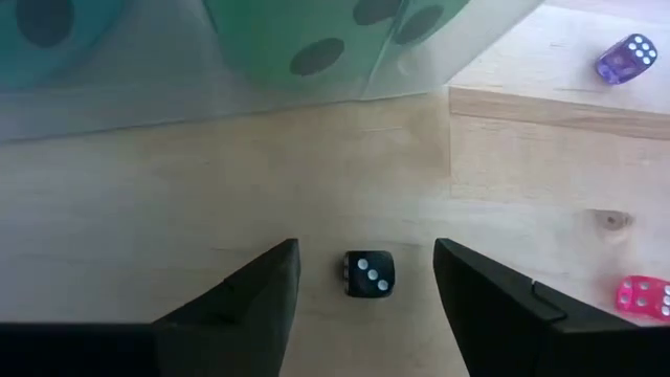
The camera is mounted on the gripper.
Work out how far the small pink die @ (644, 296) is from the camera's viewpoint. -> 0.12m
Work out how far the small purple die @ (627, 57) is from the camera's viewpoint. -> 0.13m
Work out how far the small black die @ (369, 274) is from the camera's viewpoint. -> 0.10m
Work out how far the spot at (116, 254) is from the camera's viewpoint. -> 0.10m
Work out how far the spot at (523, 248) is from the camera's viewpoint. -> 0.12m
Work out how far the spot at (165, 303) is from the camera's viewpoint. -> 0.10m
